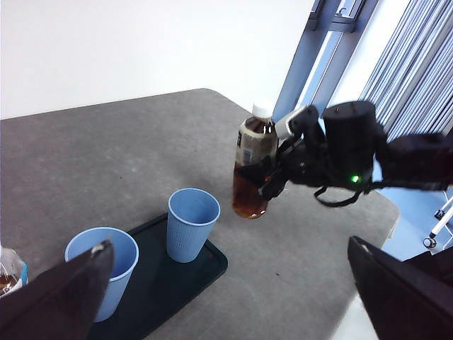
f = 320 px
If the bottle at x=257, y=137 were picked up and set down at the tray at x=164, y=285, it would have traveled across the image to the left.
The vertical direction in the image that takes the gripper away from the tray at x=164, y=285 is up.
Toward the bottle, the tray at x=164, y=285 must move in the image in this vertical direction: up.
